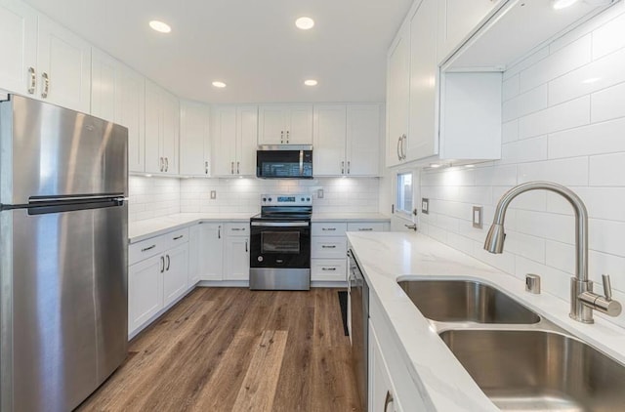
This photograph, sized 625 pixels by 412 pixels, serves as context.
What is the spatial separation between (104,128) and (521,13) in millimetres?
2029

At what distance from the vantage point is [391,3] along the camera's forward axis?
5.75 ft

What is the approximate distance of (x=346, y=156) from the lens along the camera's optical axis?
12.6 feet

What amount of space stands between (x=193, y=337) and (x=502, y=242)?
244 cm

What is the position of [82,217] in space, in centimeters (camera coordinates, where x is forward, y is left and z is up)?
(163, 124, -6)

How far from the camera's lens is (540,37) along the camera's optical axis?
104 cm

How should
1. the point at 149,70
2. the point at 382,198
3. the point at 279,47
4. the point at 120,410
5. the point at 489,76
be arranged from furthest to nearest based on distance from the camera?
the point at 382,198 → the point at 149,70 → the point at 279,47 → the point at 120,410 → the point at 489,76

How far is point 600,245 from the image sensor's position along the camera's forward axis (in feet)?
2.87

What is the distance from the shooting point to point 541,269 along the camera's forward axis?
1114 mm

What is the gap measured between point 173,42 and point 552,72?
232 cm

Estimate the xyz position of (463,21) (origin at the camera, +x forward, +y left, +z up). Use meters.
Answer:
(1.08, -0.54, 0.66)

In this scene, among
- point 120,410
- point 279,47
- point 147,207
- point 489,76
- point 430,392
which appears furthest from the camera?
point 147,207

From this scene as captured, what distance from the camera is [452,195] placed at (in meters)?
1.84

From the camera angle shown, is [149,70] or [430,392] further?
[149,70]

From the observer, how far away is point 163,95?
327cm

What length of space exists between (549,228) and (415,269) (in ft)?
1.70

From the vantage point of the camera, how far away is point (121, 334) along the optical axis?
199cm

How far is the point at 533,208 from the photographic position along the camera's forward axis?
1.16 meters

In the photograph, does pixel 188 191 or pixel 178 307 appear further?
pixel 188 191

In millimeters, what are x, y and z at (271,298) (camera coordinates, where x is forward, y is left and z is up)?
(3367, 452, -1029)

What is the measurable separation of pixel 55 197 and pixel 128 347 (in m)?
1.33

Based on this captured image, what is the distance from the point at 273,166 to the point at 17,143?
2.50 metres

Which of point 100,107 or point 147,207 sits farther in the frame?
point 147,207
